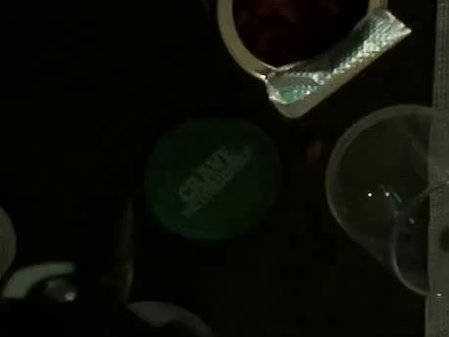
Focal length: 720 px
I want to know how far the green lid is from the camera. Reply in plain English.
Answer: Roughly 44.8 cm.
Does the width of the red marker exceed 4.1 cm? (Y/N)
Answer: I can't tell, because I don't see any red marker.
